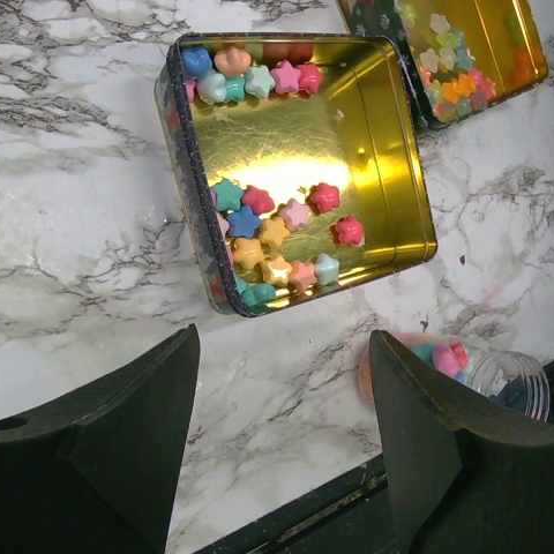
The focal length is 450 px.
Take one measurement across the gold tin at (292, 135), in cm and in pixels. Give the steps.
True size ≈ 18.2 cm
Edges: (266, 34), (333, 291)
Apparent size = √((333 − 266)² + (291 − 34)²) = 266 px
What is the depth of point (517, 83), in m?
0.455
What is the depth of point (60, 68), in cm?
27.5
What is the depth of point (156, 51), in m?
0.303
